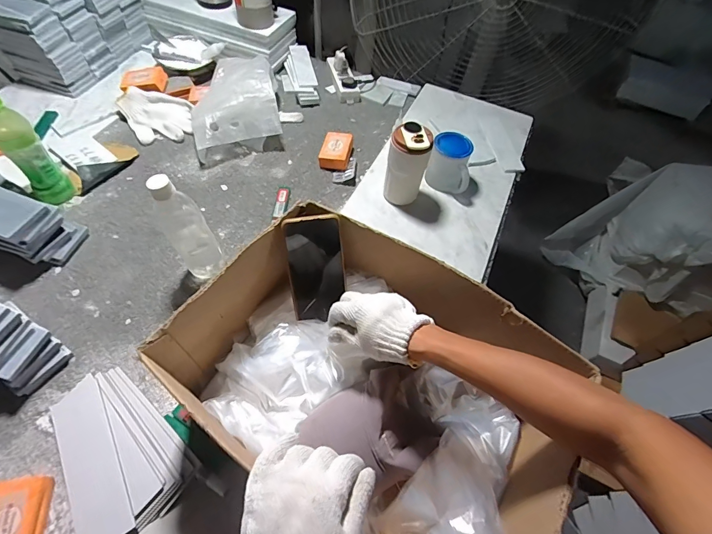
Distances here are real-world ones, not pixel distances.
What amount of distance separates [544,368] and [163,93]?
0.990 m

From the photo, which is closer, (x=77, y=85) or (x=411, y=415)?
(x=411, y=415)

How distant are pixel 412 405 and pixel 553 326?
1.472 metres

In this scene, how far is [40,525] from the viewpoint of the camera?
0.459 m

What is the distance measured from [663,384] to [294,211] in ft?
4.047

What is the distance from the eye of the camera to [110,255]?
69.3 cm

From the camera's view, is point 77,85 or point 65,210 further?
point 77,85

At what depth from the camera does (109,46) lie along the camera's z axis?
3.178ft

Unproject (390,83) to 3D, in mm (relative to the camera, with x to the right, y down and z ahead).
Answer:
(97, -520, 1061)

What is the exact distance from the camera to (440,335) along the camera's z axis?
1.374ft

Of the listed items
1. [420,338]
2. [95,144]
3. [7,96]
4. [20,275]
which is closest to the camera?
[420,338]

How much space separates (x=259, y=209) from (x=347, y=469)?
1.876 ft

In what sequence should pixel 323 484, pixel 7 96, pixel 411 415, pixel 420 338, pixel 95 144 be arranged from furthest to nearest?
1. pixel 7 96
2. pixel 95 144
3. pixel 411 415
4. pixel 420 338
5. pixel 323 484

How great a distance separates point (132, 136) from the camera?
861mm

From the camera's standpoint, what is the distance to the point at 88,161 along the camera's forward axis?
79.6cm

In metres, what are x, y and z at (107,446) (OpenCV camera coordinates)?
(-0.332, 0.239, 0.501)

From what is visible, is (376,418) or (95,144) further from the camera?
(95,144)

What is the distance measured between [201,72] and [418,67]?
0.609 metres

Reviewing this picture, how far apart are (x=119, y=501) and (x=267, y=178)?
0.609 meters

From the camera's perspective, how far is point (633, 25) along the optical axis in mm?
987

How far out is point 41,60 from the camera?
2.768 feet

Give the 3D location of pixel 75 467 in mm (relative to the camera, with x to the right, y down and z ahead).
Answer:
(-373, 266, 497)

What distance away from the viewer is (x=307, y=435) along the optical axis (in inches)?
17.30
